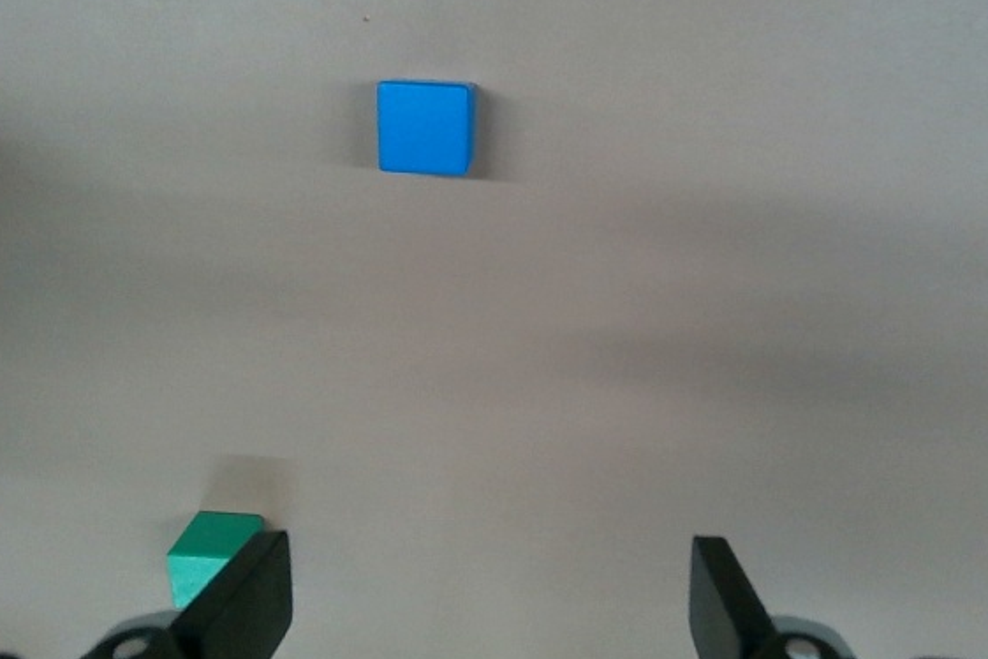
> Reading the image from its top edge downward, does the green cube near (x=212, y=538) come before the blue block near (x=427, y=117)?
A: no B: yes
A: no
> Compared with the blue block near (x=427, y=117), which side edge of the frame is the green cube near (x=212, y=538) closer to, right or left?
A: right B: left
B: left
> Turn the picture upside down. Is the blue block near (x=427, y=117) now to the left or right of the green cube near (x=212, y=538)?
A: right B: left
B: left
